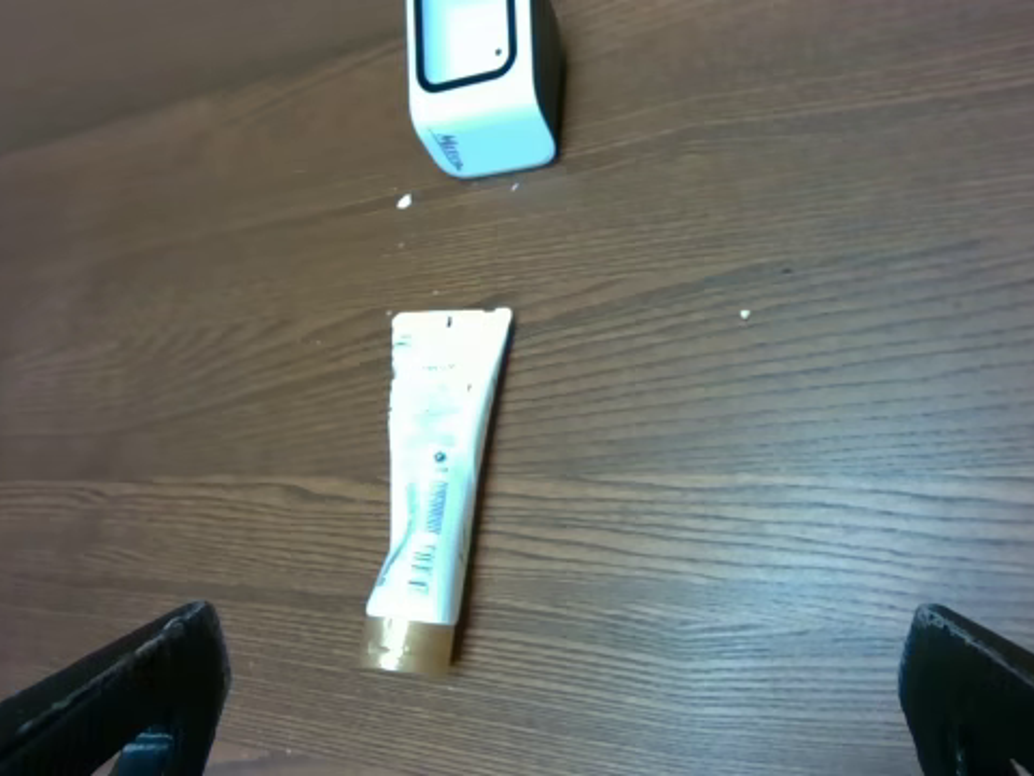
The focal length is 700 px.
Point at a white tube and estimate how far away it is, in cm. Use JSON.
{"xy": [449, 343], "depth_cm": 43.7}
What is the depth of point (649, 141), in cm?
44.9
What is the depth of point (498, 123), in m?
0.441
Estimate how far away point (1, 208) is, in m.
0.749
